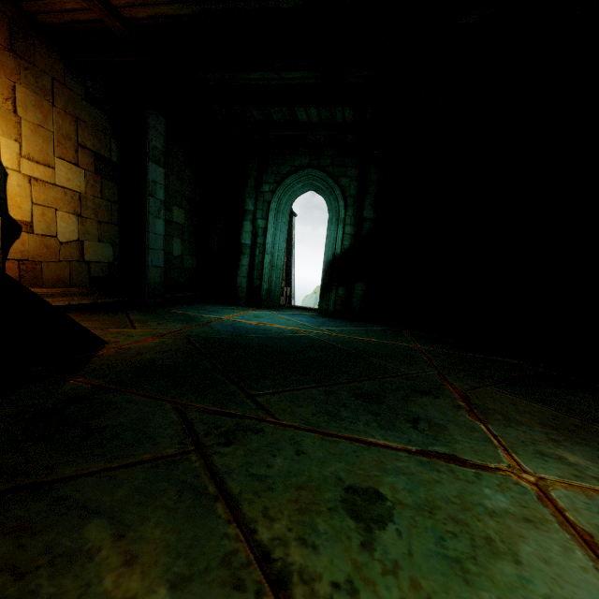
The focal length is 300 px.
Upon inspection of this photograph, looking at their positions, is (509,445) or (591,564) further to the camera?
(509,445)

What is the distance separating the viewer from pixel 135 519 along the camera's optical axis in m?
1.37

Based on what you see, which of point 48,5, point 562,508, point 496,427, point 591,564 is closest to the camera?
point 591,564

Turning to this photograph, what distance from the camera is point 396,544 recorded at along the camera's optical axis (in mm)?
1392

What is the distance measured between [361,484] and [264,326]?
4.86m

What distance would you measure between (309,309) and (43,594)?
367 inches

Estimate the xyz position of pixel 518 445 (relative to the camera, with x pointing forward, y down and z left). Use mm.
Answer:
(2439, 1193, -1788)

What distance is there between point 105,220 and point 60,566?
705cm

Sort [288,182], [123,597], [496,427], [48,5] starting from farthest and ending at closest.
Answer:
[288,182] > [48,5] > [496,427] > [123,597]

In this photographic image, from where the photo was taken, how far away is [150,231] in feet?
24.1

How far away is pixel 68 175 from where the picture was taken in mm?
5793

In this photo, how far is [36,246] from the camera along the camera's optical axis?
527 cm

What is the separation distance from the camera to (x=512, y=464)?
215cm

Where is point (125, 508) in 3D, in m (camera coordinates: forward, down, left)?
(1.43, 1.00, 0.83)

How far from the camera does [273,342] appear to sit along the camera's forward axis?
201 inches

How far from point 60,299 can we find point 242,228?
5.21m

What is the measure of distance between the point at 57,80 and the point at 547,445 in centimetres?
891

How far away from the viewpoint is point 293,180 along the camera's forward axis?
9.16 m

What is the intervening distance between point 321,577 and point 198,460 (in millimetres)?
959

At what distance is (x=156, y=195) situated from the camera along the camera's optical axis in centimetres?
748

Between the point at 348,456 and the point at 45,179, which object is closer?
the point at 348,456

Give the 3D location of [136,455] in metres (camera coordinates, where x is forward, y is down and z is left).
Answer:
(1.82, 0.95, 0.99)

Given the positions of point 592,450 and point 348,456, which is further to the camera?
point 592,450
